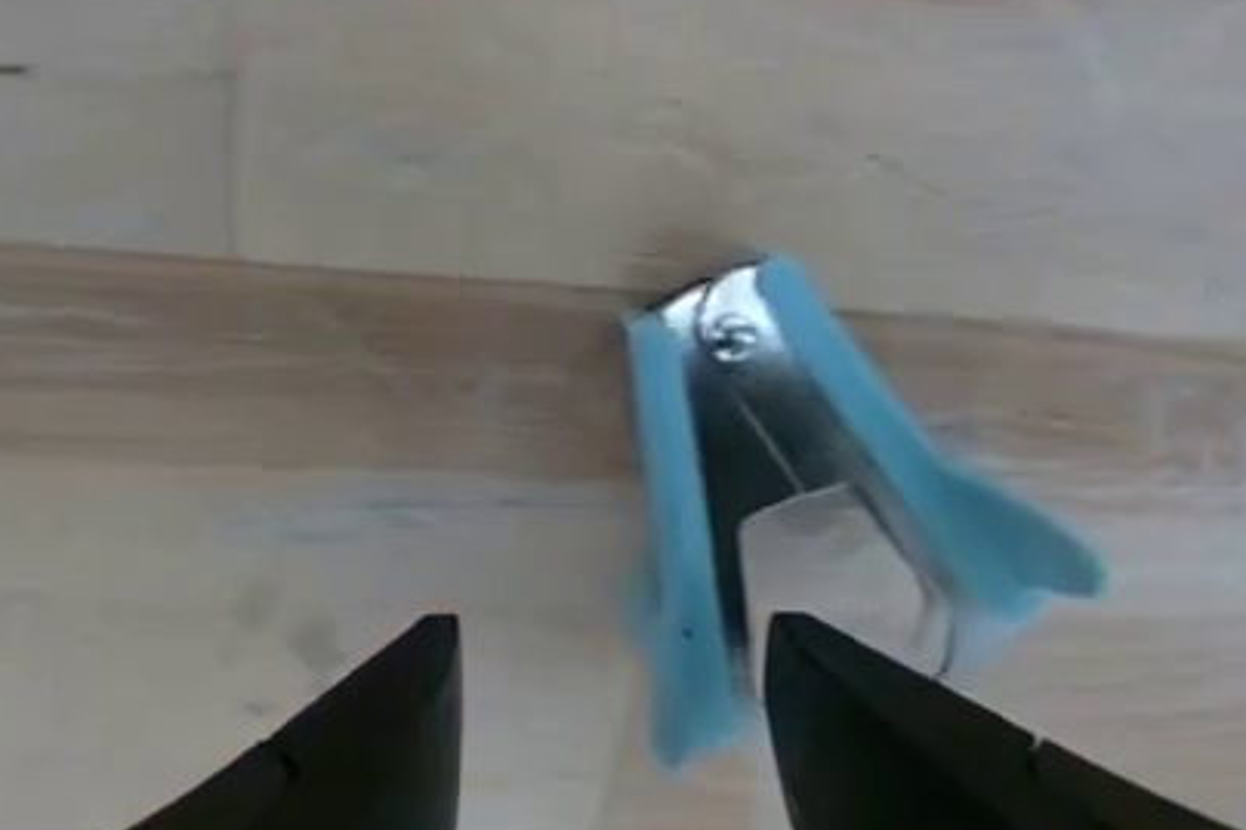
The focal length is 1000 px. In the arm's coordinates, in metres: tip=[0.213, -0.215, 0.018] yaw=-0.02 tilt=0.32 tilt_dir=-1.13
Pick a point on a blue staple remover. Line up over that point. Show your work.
Blue staple remover: pixel (803, 495)
Spot straight below the gripper: (570, 515)
Gap right in the image ≈ 0.025 m
Gap up in the image ≈ 0.010 m
Image right, in the arm's axes = (cos(yaw), sin(yaw)) = (cos(-0.02), sin(-0.02)) = (1.000, -0.020)
Image up, in the arm's axes = (-sin(yaw), cos(yaw)) = (0.020, 1.000)
Move = gap right · image right + gap up · image up = 0.025 · (1.000, -0.020) + 0.010 · (0.020, 1.000) = (0.025, 0.009) m
New position = tip + move = (0.213, -0.215) + (0.025, 0.009) = (0.238, -0.206) m
Distance to move = √(0.025² + 0.009²) = 0.027 m
Lined up before moving (within 0.02 m)? 0.027 ≥ 0.02, so no
